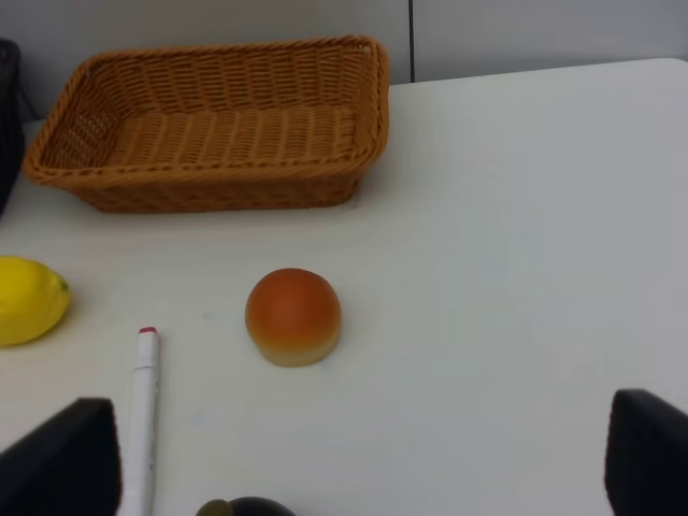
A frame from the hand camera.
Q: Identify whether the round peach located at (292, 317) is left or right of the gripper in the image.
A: The round peach located at (292, 317)? left.
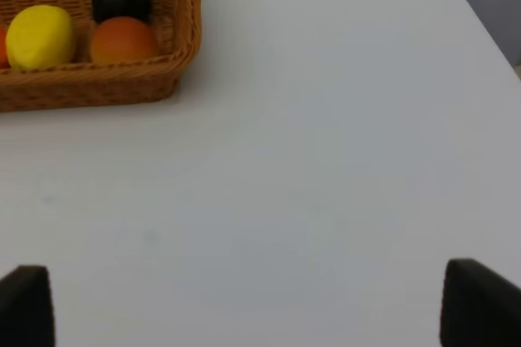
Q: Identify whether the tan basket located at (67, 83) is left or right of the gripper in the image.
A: The tan basket located at (67, 83)? left.
